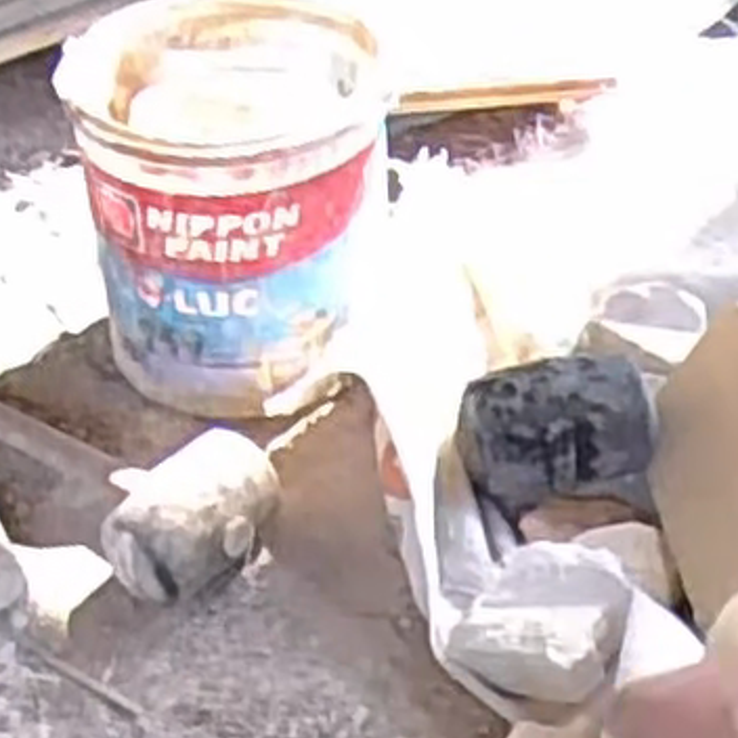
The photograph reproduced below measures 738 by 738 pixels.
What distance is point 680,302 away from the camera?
2.871 feet

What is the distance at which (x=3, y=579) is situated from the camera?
0.747 metres

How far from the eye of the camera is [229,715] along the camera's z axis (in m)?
0.696

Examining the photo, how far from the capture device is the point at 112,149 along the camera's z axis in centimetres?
75.1

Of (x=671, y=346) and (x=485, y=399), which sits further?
(x=671, y=346)

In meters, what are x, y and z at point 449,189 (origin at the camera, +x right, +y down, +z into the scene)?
(0.053, -0.118, 0.961)

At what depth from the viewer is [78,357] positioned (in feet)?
2.983

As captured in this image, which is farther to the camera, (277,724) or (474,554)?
(474,554)

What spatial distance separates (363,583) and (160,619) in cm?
10.6

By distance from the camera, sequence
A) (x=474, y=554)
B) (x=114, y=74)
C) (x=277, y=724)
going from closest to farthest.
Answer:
(x=277, y=724)
(x=474, y=554)
(x=114, y=74)

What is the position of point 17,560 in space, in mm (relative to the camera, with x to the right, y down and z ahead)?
(-187, 102, 771)

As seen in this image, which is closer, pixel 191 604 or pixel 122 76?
pixel 191 604

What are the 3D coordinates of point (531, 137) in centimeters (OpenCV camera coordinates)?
(11.3, -16.2, 102.6)

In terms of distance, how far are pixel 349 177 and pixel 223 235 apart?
0.246ft

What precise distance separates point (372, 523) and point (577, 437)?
0.392 feet

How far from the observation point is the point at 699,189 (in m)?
0.975

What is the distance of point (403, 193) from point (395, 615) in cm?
30.8

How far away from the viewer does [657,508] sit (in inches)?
30.83

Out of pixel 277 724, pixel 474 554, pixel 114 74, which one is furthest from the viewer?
pixel 114 74

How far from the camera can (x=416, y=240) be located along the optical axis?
88.0 centimetres

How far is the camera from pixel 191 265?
0.785 meters

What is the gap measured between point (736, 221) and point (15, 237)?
0.484 m

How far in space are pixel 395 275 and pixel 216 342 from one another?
0.119m
